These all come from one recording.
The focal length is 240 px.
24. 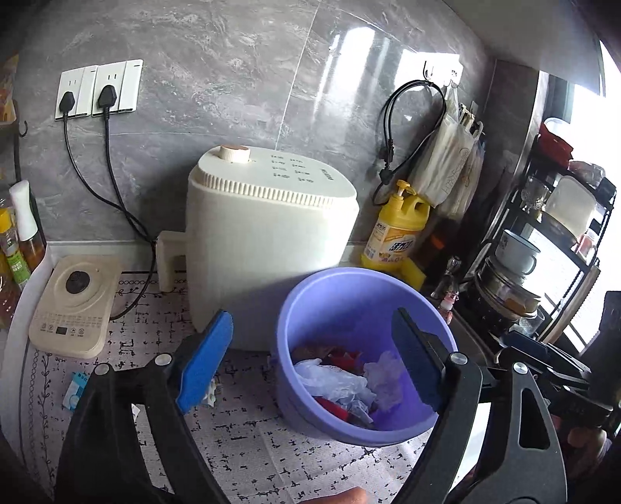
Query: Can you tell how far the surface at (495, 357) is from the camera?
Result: 36.1 cm
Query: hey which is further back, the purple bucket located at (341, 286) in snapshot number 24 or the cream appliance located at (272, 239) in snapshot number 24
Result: the purple bucket
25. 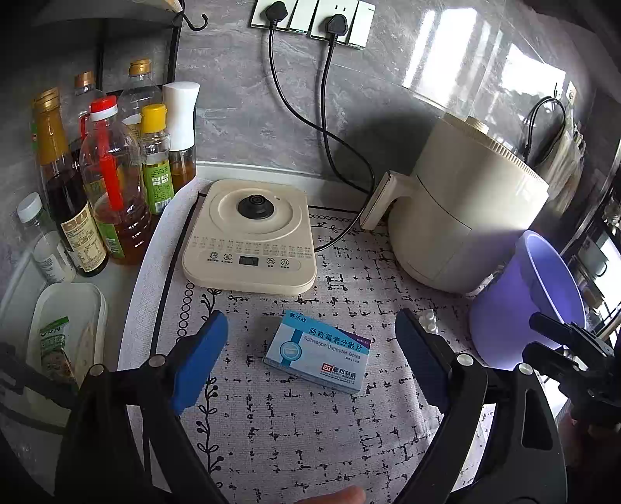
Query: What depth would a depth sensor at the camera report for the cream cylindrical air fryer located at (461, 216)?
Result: 27.1 cm
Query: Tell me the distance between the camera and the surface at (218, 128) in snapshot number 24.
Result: 34.2 cm
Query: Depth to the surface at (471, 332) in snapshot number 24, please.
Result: 49.4 cm
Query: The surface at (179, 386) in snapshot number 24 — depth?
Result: 6.1 cm
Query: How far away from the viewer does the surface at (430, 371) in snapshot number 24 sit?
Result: 7.1 cm
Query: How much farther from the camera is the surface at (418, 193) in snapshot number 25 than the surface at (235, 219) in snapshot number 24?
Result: 12.3 cm
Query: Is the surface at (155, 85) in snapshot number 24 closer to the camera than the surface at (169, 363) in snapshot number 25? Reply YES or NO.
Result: NO
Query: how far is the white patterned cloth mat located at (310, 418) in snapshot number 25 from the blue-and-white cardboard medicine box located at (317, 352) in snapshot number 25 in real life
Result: 7.3 cm
